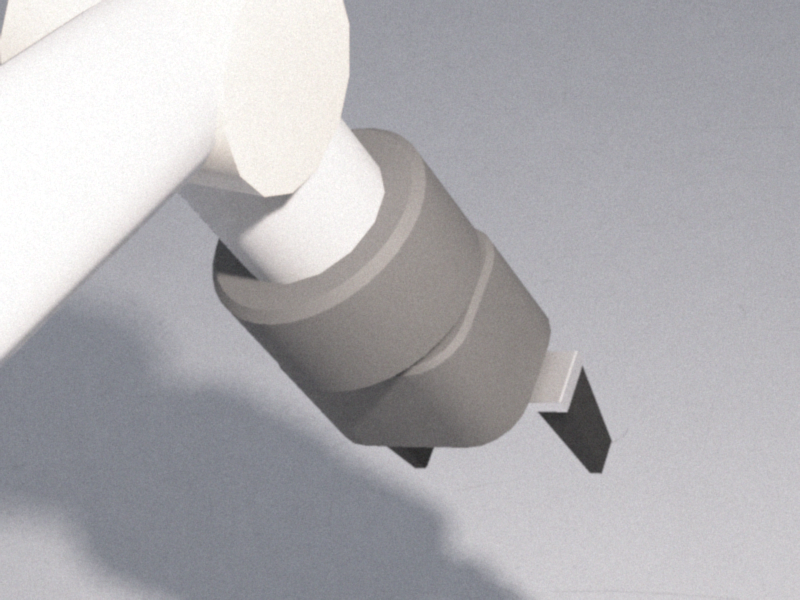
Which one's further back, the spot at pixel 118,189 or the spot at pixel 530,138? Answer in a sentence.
I'd go with the spot at pixel 530,138.
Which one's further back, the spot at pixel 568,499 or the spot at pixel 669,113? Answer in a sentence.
I'd go with the spot at pixel 669,113.
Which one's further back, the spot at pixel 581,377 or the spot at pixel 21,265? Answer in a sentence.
I'd go with the spot at pixel 581,377.
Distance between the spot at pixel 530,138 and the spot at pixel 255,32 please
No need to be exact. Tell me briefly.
Roughly 863 mm in a straight line.
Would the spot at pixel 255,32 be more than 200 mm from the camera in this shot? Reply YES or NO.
YES
